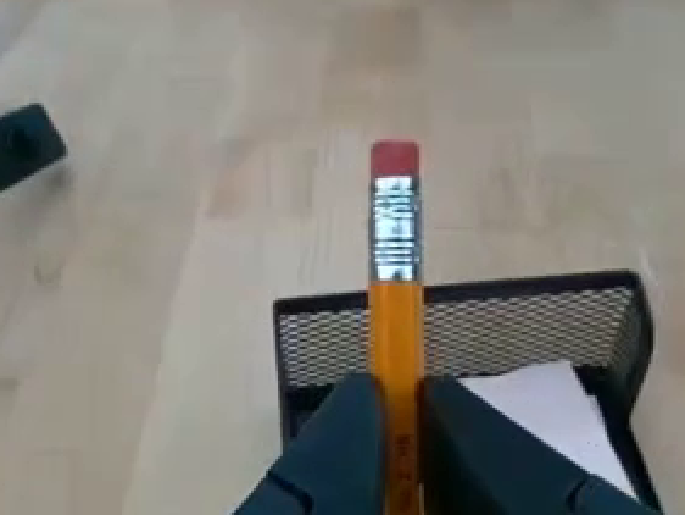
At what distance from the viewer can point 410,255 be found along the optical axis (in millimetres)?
111

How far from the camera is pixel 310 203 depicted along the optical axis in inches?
12.59

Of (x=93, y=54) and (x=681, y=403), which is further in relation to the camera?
(x=93, y=54)

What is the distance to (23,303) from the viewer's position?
0.944 feet

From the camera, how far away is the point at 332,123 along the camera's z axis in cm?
35.6

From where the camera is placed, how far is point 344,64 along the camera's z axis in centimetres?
38.7

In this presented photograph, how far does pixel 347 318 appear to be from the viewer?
22.3 centimetres

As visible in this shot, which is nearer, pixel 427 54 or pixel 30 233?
pixel 30 233

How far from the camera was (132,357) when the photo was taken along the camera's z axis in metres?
0.269

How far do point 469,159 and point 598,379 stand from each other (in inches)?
4.97

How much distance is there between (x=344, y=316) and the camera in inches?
8.76

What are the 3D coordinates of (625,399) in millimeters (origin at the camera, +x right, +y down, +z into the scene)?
(83, 42, 233)

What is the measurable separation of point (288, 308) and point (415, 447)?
122mm

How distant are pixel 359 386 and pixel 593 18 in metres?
0.360

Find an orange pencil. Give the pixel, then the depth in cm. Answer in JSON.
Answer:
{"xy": [393, 281], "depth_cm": 11.0}

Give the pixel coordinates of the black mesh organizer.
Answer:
(515, 325)

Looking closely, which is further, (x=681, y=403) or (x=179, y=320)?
(x=179, y=320)

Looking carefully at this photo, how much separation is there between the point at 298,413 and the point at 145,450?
5.0cm

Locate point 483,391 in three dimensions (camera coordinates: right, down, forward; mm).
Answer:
(41, 40, 234)
